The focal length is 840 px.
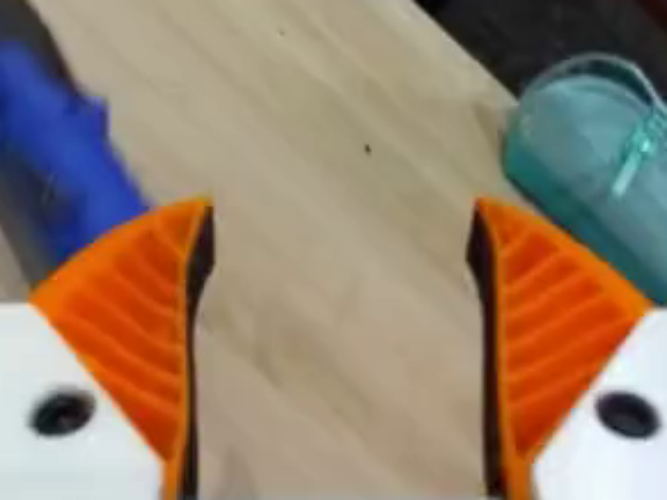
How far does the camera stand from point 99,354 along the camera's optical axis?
0.415 feet

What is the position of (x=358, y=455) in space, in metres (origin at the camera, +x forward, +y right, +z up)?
(0.359, 0.010, -0.086)

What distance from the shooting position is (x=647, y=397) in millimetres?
119

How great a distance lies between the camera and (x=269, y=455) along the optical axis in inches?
12.52

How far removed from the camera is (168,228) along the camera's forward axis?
0.520 ft

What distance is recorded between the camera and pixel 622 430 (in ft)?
0.40

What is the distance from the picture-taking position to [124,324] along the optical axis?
133 mm

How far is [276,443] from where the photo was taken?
1.055ft

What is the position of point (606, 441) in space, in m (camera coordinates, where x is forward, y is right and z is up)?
(0.112, 0.036, -0.025)

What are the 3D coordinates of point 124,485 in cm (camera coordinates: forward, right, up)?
(10.2, -2.5, -2.8)

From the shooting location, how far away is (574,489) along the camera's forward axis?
105mm

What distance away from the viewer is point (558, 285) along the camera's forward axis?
0.477 feet
